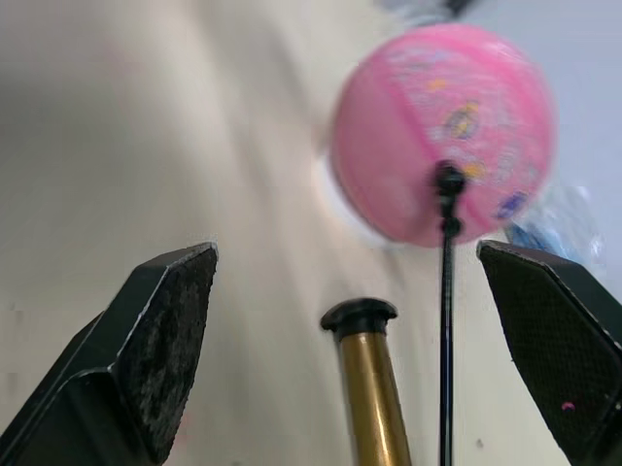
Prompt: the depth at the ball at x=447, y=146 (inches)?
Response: 9.4 inches

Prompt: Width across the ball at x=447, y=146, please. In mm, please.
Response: 154 millimetres

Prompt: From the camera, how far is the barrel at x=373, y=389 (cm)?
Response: 22.7 centimetres

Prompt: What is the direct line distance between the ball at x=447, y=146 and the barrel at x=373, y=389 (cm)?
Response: 15.5 centimetres

